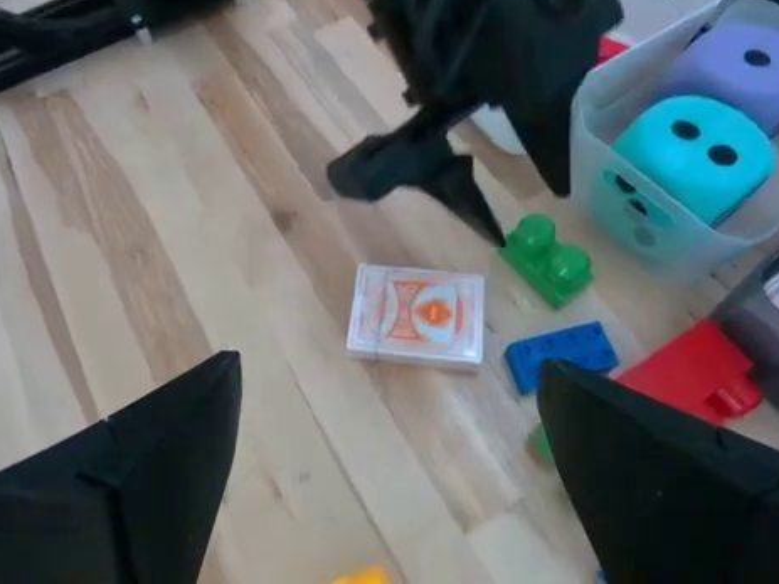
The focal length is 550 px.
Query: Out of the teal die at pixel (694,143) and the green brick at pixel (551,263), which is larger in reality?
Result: the teal die
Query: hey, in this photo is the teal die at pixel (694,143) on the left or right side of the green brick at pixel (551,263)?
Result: right
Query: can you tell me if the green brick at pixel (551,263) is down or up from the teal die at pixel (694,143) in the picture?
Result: down
